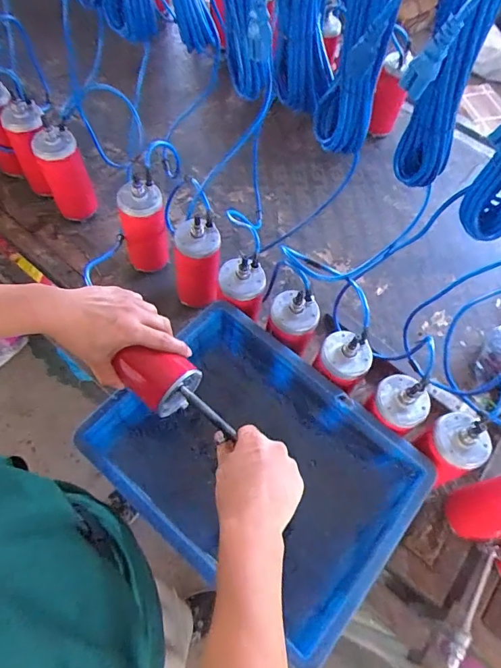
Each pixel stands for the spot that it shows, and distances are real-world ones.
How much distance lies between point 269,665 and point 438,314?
2.322 feet

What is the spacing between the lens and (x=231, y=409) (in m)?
0.68

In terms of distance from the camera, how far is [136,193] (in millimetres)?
721

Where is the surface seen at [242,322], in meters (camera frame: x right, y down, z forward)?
(-0.013, -0.017, 0.665)

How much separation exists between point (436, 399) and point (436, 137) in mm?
448

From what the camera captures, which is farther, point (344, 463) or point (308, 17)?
point (344, 463)

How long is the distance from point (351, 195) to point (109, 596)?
0.86 meters

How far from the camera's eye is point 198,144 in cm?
111.0

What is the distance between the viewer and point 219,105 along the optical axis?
1013 mm

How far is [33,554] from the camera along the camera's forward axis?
13.13 inches

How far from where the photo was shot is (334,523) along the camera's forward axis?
602 millimetres

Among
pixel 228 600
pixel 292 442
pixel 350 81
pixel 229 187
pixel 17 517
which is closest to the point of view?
pixel 17 517

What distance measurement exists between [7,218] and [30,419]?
31.22 inches

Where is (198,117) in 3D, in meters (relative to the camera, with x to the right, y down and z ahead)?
(-0.122, -0.513, 1.039)

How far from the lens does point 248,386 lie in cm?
67.7

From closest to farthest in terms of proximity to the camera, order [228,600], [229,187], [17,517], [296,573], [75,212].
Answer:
1. [17,517]
2. [228,600]
3. [296,573]
4. [75,212]
5. [229,187]

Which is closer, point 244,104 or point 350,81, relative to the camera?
point 350,81

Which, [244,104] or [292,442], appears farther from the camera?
[244,104]

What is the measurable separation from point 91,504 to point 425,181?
57.8 centimetres

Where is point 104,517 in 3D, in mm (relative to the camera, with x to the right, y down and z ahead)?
(-174, 218, 521)

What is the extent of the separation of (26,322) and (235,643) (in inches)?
14.71

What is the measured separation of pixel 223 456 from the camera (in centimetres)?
49.9

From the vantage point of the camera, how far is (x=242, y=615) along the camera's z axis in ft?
1.26
